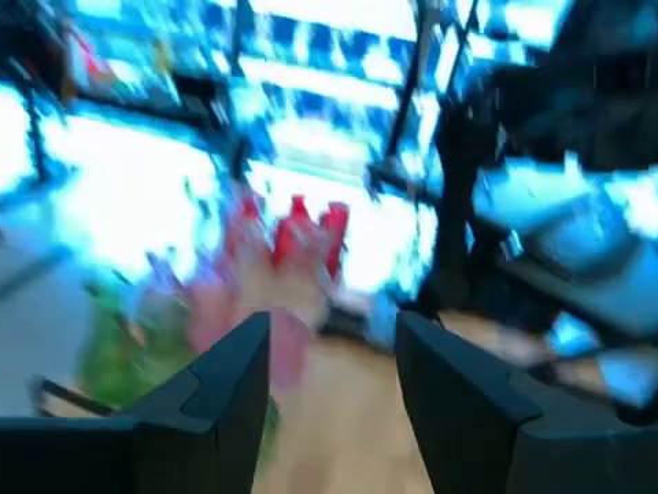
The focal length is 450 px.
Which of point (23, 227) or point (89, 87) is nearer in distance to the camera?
point (89, 87)

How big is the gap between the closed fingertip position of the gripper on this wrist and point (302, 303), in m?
0.43

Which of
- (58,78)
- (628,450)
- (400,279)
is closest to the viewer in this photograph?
(628,450)

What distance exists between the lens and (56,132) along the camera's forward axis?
3436 mm

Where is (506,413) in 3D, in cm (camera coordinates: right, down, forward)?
(2.4, 2.3, 6.3)

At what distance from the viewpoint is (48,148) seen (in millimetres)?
3047

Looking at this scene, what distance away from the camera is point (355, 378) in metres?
0.71

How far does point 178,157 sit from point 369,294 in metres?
3.21

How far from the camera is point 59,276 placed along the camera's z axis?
2.07m

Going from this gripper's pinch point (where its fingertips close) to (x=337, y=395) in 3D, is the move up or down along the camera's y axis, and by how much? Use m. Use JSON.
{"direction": "down", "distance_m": 0.205}

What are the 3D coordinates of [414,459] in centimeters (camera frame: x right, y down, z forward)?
(11.4, 28.6, 60.6)

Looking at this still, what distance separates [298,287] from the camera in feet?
1.73

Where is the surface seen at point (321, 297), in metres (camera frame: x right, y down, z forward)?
(-0.011, 0.061, 0.544)

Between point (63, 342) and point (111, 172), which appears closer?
point (63, 342)

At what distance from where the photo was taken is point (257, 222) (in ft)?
1.80

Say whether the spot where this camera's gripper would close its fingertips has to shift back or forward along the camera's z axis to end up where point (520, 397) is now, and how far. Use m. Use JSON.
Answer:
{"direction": "back", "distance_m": 0.043}

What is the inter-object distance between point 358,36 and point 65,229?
7.297ft

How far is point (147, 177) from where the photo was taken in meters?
3.23

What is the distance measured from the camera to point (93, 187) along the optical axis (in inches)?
115.55

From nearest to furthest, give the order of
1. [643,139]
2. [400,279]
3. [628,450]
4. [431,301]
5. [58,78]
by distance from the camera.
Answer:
[628,450] < [643,139] < [431,301] < [400,279] < [58,78]

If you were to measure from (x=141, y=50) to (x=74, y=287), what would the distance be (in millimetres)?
1791

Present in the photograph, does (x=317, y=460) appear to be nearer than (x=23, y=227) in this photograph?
Yes

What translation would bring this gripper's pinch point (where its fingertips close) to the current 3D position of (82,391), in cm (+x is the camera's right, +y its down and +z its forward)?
(-22.9, 11.4, 28.1)

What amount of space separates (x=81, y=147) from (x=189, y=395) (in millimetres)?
4025

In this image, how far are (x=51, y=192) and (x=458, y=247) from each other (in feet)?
9.55

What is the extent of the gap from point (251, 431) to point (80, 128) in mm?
4477

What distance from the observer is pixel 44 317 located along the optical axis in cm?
181.6
